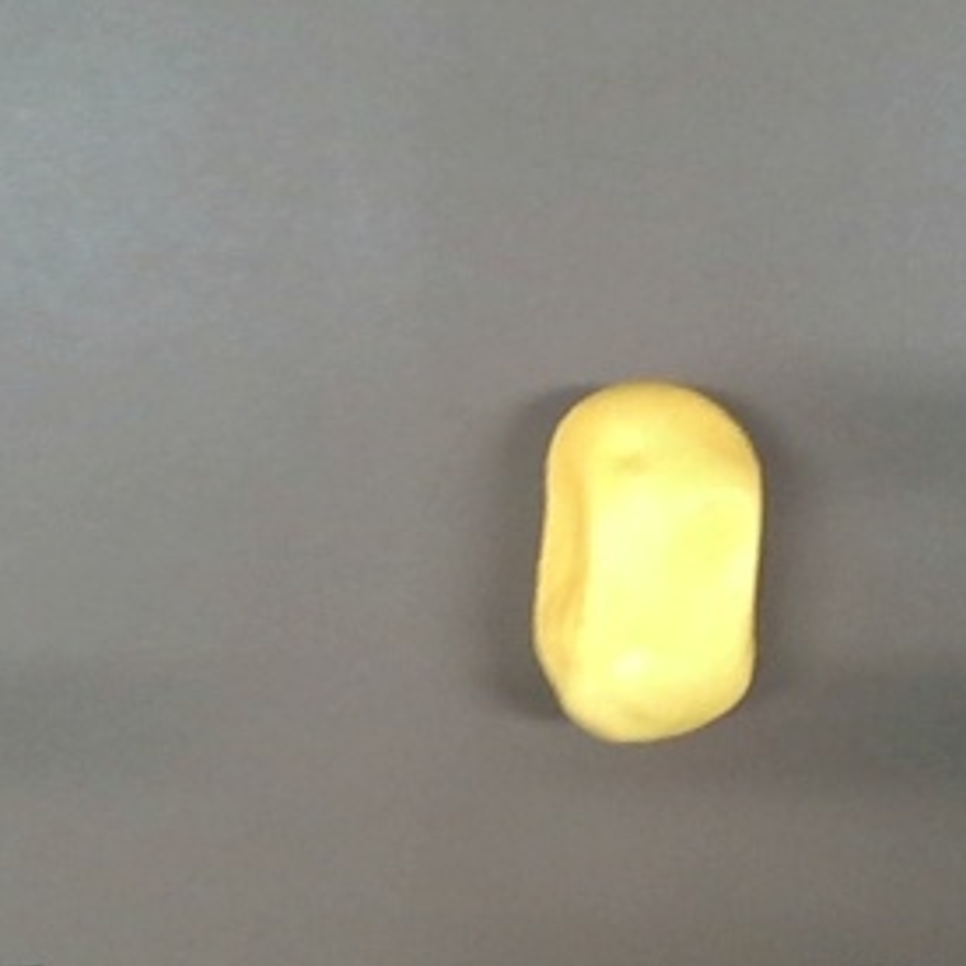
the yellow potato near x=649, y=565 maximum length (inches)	3.5
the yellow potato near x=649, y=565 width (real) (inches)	2.1
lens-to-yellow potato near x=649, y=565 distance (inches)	12.6
